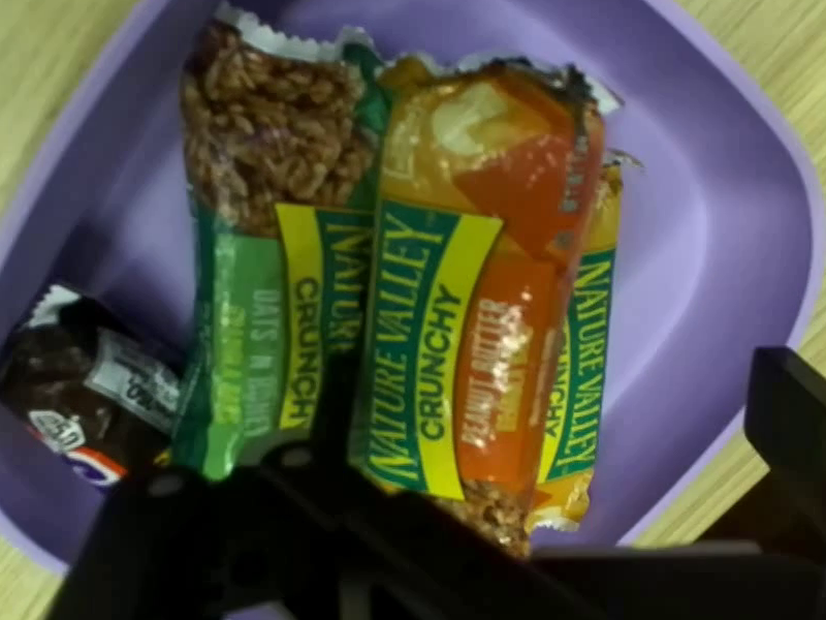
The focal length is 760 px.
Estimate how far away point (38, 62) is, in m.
0.153
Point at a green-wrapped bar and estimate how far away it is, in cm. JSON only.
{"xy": [243, 318], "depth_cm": 14.9}
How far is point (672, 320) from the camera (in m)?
0.219
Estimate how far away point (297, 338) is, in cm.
15.4
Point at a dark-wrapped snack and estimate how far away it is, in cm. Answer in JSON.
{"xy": [83, 380], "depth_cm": 15.4}
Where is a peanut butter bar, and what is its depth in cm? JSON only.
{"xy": [517, 349], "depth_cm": 15.1}
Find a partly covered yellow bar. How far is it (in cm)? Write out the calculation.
Location: (591, 349)
Edges: (555, 530), (622, 152)
Size in pixels = √((622 − 555)² + (530 − 152)²) = 384 px
Real size ≈ 9.9 cm
Distance from the camera = focal length × real size ÷ size in pixels = 760 × 9.9 ÷ 384 = 19.6 cm
